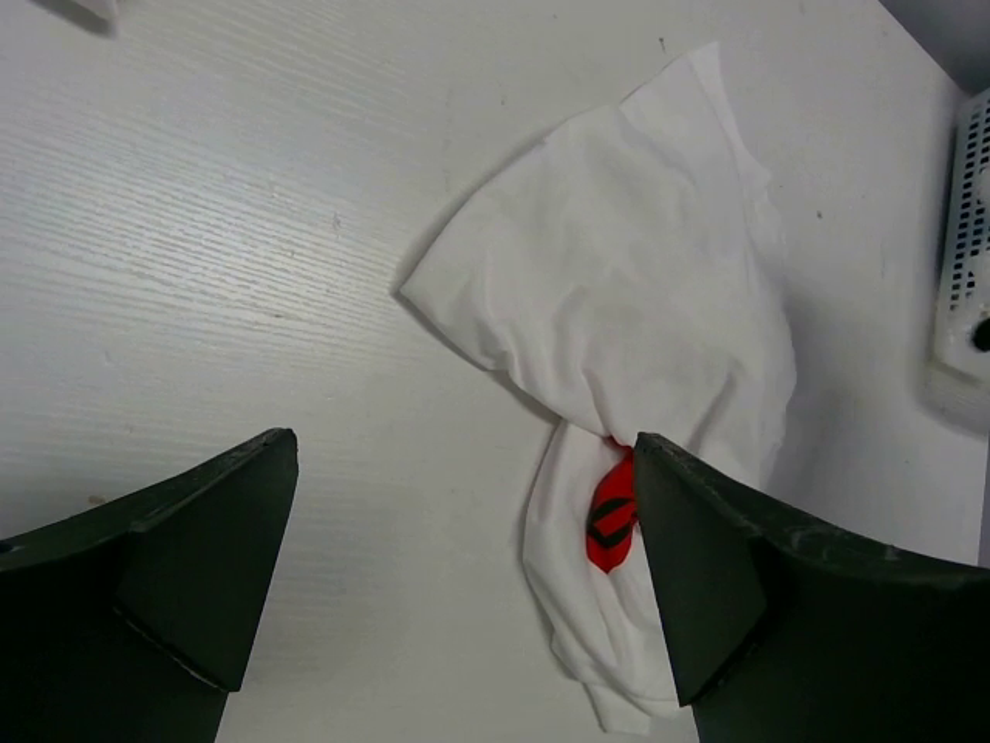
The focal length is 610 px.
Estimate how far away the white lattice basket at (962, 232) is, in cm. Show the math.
Real size ≈ 31.2 cm
Opposite edges: (956, 121), (956, 421)
Size in the image = 421 - 121 = 300 px
Distance = focal length · real size / size in the image = 610 · 31.2 / 300 = 63.4 cm
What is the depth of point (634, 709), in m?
0.38
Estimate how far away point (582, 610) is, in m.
0.34
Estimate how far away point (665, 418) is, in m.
0.35
